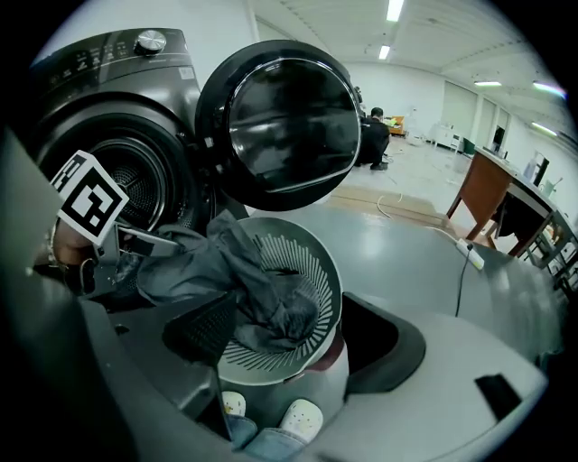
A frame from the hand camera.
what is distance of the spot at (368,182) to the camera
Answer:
148.3 cm
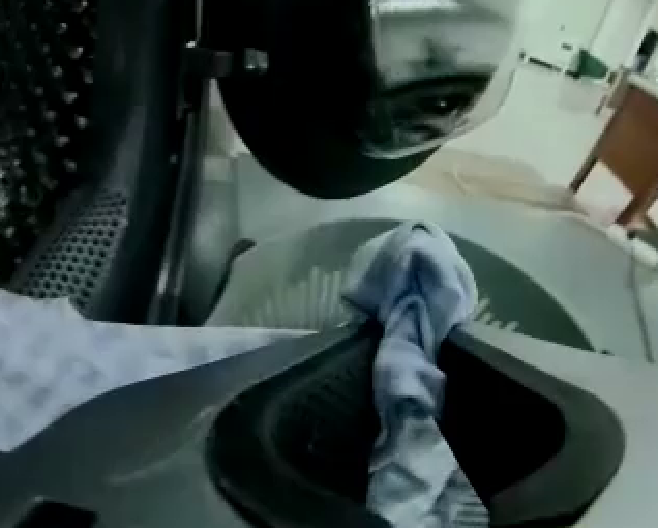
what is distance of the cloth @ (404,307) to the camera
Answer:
9.8 cm
